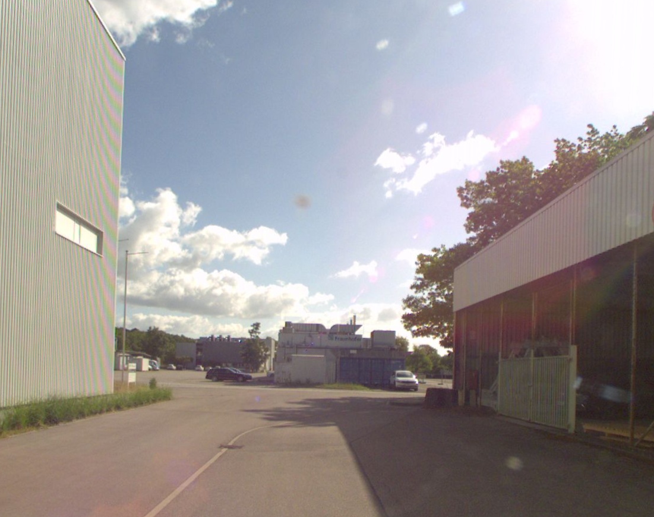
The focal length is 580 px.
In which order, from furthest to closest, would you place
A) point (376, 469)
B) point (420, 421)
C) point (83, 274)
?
point (83, 274) → point (420, 421) → point (376, 469)

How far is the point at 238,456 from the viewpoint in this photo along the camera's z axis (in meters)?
10.0

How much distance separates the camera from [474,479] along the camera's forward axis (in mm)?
7778

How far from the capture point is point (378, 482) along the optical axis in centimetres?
748

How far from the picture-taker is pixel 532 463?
9169mm

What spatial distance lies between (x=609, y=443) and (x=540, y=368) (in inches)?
178

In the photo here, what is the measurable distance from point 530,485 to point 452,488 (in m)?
1.12

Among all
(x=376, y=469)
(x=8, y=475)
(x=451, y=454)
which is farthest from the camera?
(x=451, y=454)

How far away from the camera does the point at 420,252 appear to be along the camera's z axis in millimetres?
35150

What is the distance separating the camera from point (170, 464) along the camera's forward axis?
893 cm

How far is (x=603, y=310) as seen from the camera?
24.4 m

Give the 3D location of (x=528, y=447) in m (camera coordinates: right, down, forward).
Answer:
(3.93, 3.65, 11.07)

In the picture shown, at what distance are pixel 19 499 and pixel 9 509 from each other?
516 mm

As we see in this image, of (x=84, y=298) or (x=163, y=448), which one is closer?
(x=163, y=448)

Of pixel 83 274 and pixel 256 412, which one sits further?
pixel 83 274

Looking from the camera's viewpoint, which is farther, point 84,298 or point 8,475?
point 84,298

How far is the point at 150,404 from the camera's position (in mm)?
20256

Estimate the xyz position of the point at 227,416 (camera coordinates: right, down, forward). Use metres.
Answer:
(-3.17, 4.93, 17.60)

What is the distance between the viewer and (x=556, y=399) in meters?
14.5

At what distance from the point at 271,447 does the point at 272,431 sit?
2.74 metres

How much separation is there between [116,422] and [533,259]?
1184 centimetres

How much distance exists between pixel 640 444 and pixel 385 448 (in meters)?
4.84

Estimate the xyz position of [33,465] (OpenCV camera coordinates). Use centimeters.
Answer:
(-442, 304, 801)
